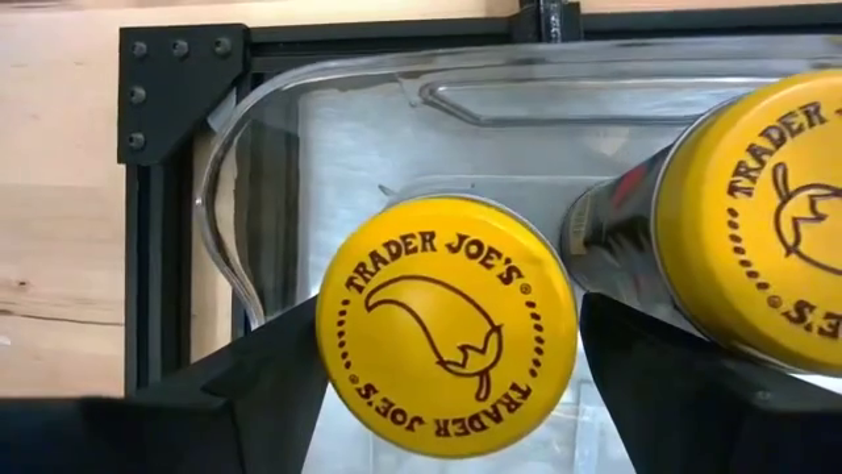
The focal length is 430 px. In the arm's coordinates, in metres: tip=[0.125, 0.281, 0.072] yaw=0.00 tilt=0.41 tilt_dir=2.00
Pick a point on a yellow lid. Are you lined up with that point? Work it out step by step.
Yellow lid: at (445, 314)
Spot straight below the gripper: (463, 315)
Gap right in the picture ≈ 0.000 m
Gap up in the picture ≈ 0.006 m
Picture right, in the arm's axes = (cos(yaw), sin(yaw)) = (cos(0.00), sin(0.00)) = (1.000, 0.000)
Picture up, in the arm's axes = (-sin(yaw), cos(yaw)) = (0.000, 1.000)
Move = gap right · picture right + gap up · picture up = 0.000 · (1.000, 0.000) + 0.006 · (0.000, 1.000) = (0.000, 0.006) m
Target = tip + move = (0.125, 0.281) + (0.000, 0.006) = (0.125, 0.287) m
Distance to move = √(0.000² + 0.006²) = 0.006 m
Lined up (within 0.02 m)? 0.006 < 0.02, so yes
